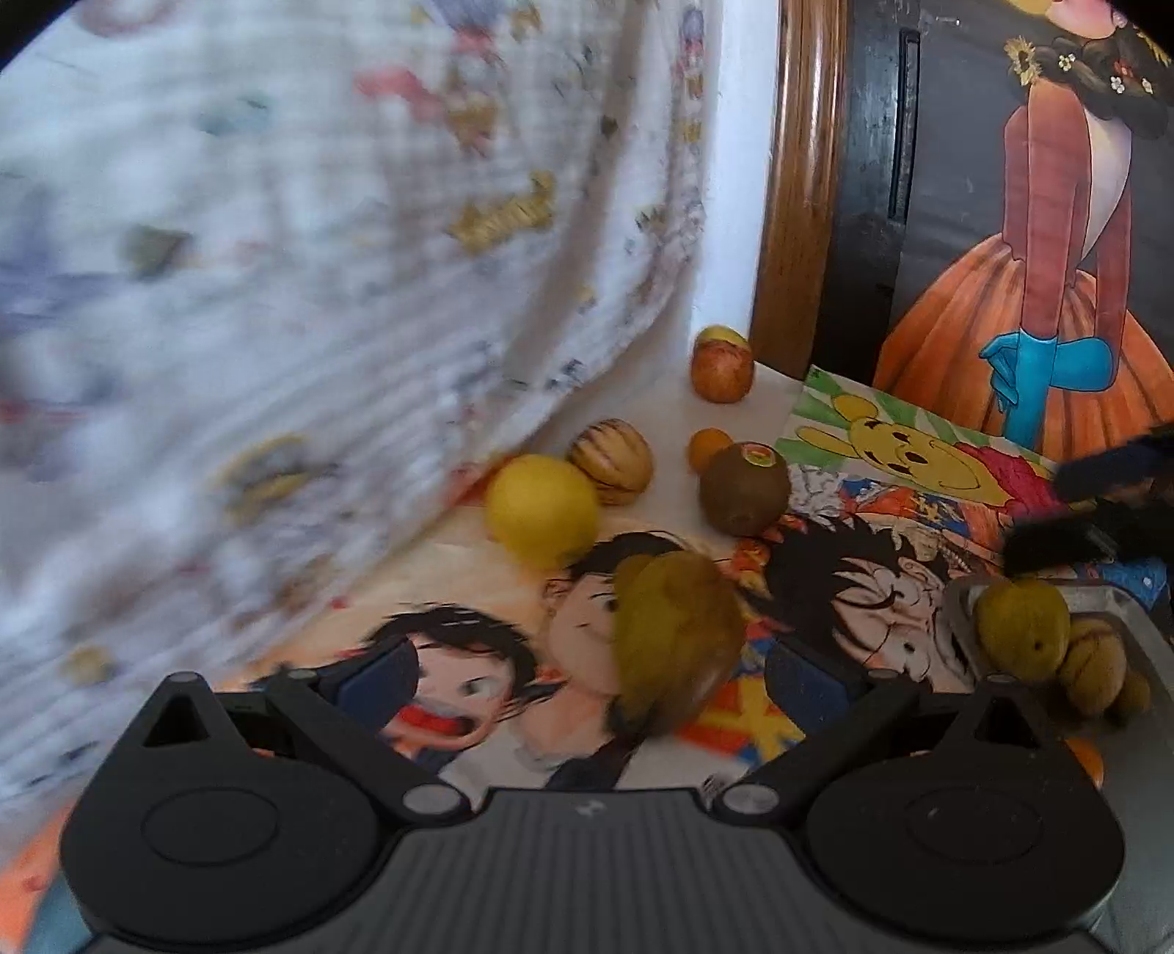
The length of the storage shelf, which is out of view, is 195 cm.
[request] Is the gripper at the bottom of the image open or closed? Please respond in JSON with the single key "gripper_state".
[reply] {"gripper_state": "open"}
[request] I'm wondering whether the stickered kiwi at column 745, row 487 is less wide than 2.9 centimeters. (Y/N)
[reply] N
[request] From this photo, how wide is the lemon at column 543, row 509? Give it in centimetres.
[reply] 5.7 centimeters
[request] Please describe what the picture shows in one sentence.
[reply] A black gripper is positioned over a surface decorated with cartoon characters, on which several fruits rest, with a metal tray of more fruit to the right and a patterned cloth hanging on the left.
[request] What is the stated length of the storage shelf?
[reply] The stated length of the storage shelf is 195 cm.
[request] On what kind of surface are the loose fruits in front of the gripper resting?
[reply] They are resting on a pale surface largely covered with colourful cartoon illustrations.
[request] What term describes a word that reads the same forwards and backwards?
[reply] A palindrome
